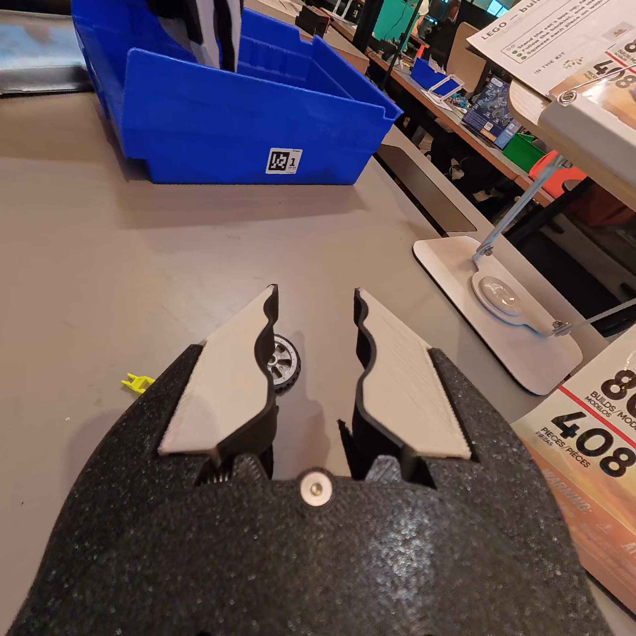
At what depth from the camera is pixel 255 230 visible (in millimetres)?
271

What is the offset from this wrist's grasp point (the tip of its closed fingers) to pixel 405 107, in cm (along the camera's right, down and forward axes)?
(65.0, -154.5, 182.8)

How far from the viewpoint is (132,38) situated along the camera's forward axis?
29.8 centimetres

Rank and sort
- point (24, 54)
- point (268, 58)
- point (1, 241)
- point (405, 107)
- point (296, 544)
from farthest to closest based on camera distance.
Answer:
point (405, 107), point (268, 58), point (24, 54), point (1, 241), point (296, 544)

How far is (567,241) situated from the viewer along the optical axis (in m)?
1.04

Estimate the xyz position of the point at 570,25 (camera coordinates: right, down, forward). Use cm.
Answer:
(24.4, -28.2, 25.8)

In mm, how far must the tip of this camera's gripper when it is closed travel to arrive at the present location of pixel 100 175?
243

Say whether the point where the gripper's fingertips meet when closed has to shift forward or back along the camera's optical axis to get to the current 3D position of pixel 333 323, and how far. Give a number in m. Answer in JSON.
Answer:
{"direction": "forward", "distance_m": 0.086}

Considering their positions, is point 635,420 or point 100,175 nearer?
point 635,420

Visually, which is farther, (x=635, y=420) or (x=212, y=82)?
(x=212, y=82)

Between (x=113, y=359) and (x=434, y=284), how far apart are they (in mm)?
320

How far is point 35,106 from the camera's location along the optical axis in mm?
260

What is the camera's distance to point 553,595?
4.1cm

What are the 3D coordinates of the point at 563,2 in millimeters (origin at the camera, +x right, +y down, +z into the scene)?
(245, -315, 266)

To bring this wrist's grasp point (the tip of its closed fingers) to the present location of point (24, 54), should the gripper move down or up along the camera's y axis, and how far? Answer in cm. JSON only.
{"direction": "up", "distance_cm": 24.8}

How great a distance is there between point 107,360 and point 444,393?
0.18 metres

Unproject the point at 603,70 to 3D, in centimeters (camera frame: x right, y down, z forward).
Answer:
(25.1, -21.8, 23.5)

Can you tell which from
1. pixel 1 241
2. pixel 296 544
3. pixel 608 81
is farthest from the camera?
pixel 608 81

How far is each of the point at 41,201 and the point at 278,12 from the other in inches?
29.35

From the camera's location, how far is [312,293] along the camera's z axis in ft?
0.82

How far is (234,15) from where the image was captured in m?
0.27

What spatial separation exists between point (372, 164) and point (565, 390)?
0.43 meters

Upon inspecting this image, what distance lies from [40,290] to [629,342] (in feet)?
1.20

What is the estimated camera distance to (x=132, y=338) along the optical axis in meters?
0.17

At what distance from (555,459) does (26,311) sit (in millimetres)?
346

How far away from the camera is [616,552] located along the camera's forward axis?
17.2 centimetres

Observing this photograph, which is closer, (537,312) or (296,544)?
(296,544)
